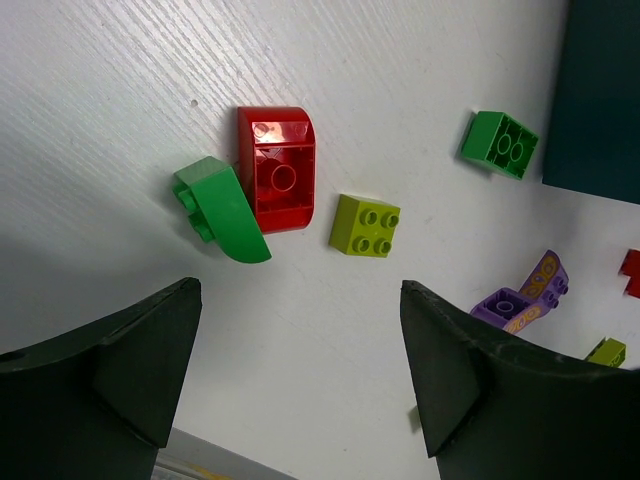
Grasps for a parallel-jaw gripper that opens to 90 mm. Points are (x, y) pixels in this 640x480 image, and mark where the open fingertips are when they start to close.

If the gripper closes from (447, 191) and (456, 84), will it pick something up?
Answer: No

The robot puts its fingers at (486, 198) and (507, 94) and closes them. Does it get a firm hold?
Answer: Yes

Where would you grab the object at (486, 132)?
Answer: [[475, 183], [505, 106]]

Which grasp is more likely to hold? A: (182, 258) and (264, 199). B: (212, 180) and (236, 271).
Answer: A

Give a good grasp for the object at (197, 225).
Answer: [[180, 265], [261, 152]]

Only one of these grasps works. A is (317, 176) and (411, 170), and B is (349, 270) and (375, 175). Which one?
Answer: B

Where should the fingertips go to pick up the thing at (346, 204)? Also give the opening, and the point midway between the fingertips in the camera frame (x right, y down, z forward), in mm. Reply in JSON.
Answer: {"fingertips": [[334, 273], [382, 174]], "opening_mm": 66, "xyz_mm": [27, -12, 235]}

